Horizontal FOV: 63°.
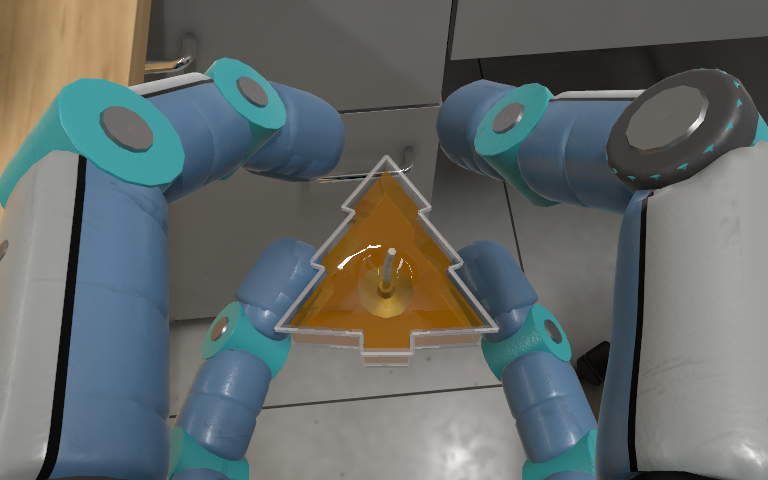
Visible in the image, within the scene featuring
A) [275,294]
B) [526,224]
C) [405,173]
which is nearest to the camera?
[275,294]

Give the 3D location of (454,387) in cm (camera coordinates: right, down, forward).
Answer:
(11.0, 23.1, 98.1)

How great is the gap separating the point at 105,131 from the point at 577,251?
1.08 m

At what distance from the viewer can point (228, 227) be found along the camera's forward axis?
719 millimetres

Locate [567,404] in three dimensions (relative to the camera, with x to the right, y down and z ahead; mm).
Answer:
(35, 31, 118)

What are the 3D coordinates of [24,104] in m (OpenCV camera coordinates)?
(-0.160, -0.060, 0.280)

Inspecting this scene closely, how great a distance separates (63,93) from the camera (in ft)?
0.21

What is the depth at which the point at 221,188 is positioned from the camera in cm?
64.3

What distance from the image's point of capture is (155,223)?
64mm

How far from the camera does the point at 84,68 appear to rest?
28.9 centimetres

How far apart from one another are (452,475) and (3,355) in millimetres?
946

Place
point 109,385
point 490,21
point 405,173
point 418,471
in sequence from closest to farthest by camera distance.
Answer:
point 109,385
point 490,21
point 405,173
point 418,471

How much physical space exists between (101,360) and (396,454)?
940 mm

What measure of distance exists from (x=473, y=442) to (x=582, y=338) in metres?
0.25

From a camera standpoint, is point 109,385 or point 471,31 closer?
point 109,385

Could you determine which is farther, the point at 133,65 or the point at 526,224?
the point at 526,224

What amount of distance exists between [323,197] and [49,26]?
1.293ft

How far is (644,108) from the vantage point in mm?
70

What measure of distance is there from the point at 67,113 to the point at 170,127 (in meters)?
0.01

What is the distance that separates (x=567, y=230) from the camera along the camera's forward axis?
110.2 centimetres

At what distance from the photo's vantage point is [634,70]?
1260 mm

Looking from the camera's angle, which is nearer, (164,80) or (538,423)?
(164,80)

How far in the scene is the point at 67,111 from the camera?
6.4cm
